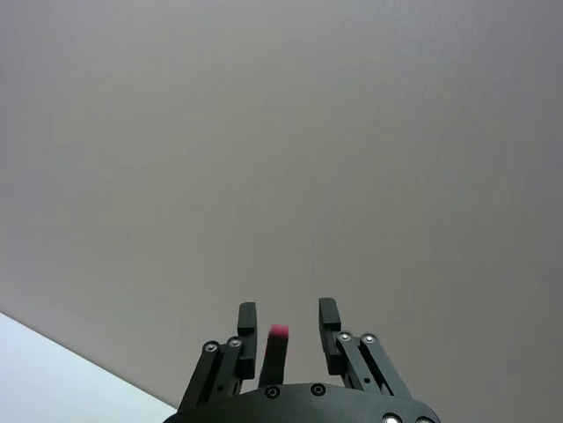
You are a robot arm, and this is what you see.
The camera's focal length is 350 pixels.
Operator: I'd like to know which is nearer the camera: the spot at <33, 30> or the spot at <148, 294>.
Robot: The spot at <148, 294>
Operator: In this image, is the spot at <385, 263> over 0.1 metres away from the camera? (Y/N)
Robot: Y
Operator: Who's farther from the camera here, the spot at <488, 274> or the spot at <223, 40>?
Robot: The spot at <223, 40>
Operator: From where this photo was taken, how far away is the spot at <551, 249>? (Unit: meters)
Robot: 0.240 metres
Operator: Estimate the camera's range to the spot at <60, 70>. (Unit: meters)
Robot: 0.434 metres
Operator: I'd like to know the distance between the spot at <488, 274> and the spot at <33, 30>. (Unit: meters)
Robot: 0.591 metres
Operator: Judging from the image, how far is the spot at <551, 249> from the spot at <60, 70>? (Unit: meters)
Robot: 0.546 metres
